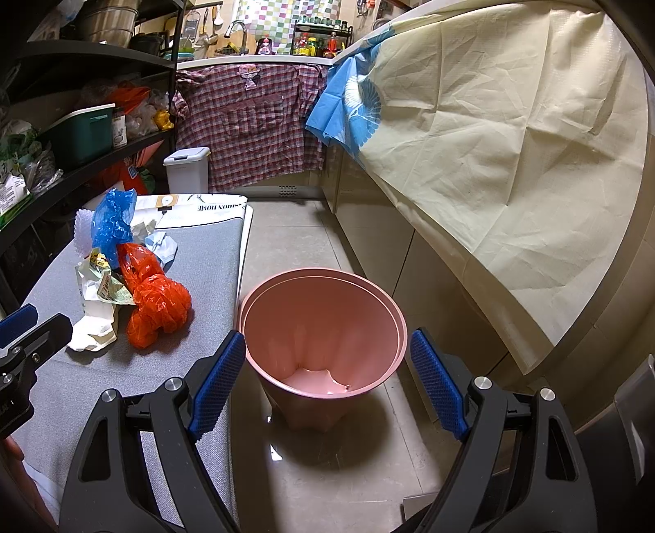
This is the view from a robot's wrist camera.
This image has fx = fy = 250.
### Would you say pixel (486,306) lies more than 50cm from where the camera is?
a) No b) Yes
a

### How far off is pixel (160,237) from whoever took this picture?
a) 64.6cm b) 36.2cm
b

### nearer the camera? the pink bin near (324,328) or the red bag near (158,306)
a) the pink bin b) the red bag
b

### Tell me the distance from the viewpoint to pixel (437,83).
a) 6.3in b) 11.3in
b

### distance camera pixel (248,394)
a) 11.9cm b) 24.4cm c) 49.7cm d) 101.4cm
c

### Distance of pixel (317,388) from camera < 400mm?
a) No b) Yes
a

